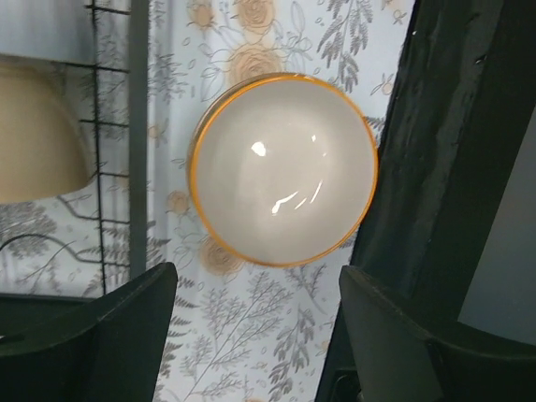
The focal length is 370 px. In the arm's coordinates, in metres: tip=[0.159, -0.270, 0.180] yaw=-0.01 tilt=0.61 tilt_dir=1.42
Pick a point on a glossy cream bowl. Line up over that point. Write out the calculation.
Glossy cream bowl: at (282, 165)
Spot straight below the gripper: (245, 218)
Offset right in the image ~ 0.025 m
Offset up in the image ~ 0.032 m
Image right, in the arm's axes = (cos(yaw), sin(yaw)) = (cos(-0.01), sin(-0.01)) = (1.000, -0.010)
Image up, in the arm's axes = (-sin(yaw), cos(yaw)) = (0.010, 1.000)
Move = offset right * image right + offset up * image up = 0.025 * (1.000, -0.010) + 0.032 * (0.010, 1.000) = (0.025, 0.032) m
New position = tip + move = (0.159, -0.270) + (0.025, 0.032) = (0.184, -0.238) m
Distance to move = sqrt(0.025**2 + 0.032**2) = 0.041 m
Lined up to begin with (within 0.02 m)? 0.041 >= 0.02, so no
